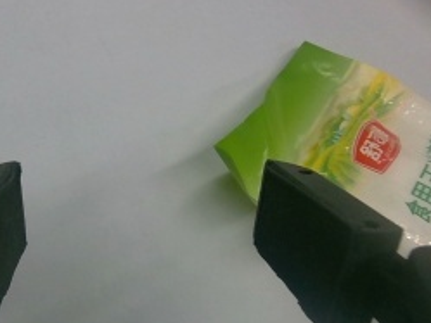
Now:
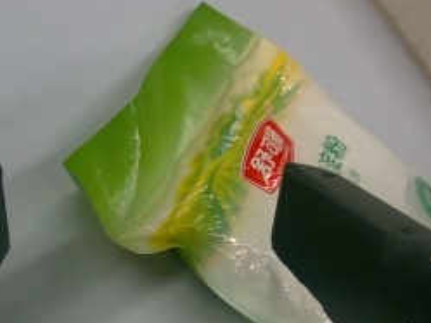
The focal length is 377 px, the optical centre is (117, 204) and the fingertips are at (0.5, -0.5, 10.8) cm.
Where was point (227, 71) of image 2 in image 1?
[332, 88]
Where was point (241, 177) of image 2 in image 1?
[352, 160]
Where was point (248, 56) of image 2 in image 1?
[350, 76]
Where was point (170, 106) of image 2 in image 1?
[287, 113]
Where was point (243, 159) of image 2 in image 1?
[353, 147]
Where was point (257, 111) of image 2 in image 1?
[362, 114]
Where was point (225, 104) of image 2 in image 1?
[333, 110]
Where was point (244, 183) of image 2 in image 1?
[355, 165]
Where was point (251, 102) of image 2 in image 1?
[356, 108]
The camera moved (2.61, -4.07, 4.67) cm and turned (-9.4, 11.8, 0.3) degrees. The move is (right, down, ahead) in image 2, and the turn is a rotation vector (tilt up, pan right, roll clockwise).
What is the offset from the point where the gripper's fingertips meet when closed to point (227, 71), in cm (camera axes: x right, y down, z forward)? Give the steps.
Same point in image 1: (332, 88)
Lens distortion: small
With the camera's turn undone = (332, 88) rotated by (9.4, -11.8, -0.3) degrees = (248, 29)
Shift in y = 29 − 71 = -42 px
Pixels from centre = 29 − 204 = -175 px
Depth = (focal length × move down − pixels from centre × move ahead) / shift = (377 × (-4.07) − (-175) × 4.67) / (-42) = (-1534.39 − (-817.25)) / (-42) = -717.14 / (-42) = 17.1 cm
Right of the camera = (x − centre x) × depth / focal length = (227 − 117) × 17.1 / 377 = 5.0 cm
Down from the camera = (y − centre y) × depth / focal length = (71 − 204) × 17.1 / 377 = -6.0 cm
From the fingertips = (right, down, depth) − fingertips = (5.0, -6.0, 17.1) − (0.5, -0.5, 10.8) = (4.5, -5.5, 6.3) cm
Would the fingertips close on that exact spot? no
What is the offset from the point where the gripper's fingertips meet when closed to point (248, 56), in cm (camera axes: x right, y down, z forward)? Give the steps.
Same point in image 1: (350, 76)
Lens distortion: small
With the camera's turn undone = (350, 76) rotated by (9.4, -11.8, -0.3) degrees = (264, 18)
Shift in y = 18 − 56 = -38 px
Pixels from centre = 18 − 204 = -186 px
Depth = (focal length × move down − pixels from centre × move ahead) / shift = (377 × (-4.07) − (-186) × 4.67) / (-38) = (-1534.39 − (-868.62)) / (-38) = -665.77 / (-38) = 17.5 cm
Right of the camera = (x − centre x) × depth / focal length = (248 − 117) × 17.5 / 377 = 6.1 cm
Down from the camera = (y − centre y) × depth / focal length = (56 − 204) × 17.5 / 377 = -6.9 cm
From the fingertips = (right, down, depth) − fingertips = (6.1, -6.9, 17.5) − (0.5, -0.5, 10.8) = (5.6, -6.4, 6.7) cm
Would the fingertips close on that exact spot? no
